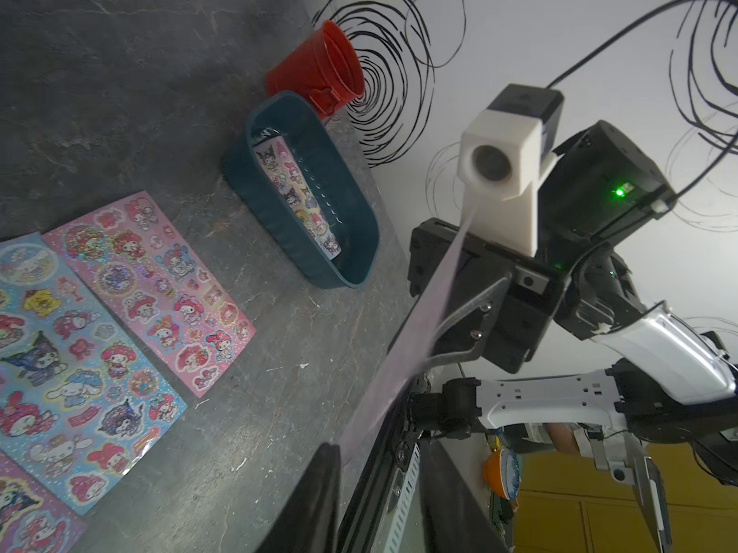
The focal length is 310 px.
**Camera-to-point at (488, 239) range? A rough figure will do.**
Maybe 20 cm.

**Can you tell how far the point at (207, 26) is from the camera? A rough figure will do.**
Estimated at 40 cm.

**Camera-to-point at (202, 316) range? A rough figure will do.**
It's roughly 31 cm from the lens.

**Please report the distance between the lens and the point at (288, 372). A rough figure will do.**
39 cm from the camera.

**Tell me if the point at (586, 26) is farther away than the point at (110, 396).**
Yes.

**Quick sanity check: the point at (91, 173) more than 10 cm out from the camera?**
Yes.

**In three-dimensional space, how far apart are the point at (586, 26) and the point at (91, 173)? A rough figure will do.**
Around 71 cm, point to point.

**how far away is the point at (110, 396) from the point at (207, 26)
A rough figure will do.**
About 42 cm, straight-line.

